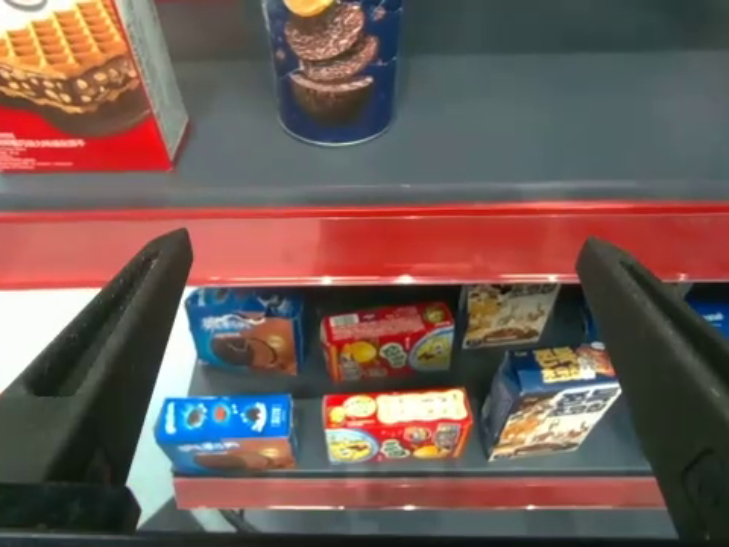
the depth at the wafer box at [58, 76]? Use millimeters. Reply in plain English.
The range from the camera to the wafer box at [58, 76] is 223 mm.

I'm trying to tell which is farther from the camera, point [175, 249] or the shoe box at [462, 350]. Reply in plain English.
I can't answer that: there isn't a shoe box in the photo.

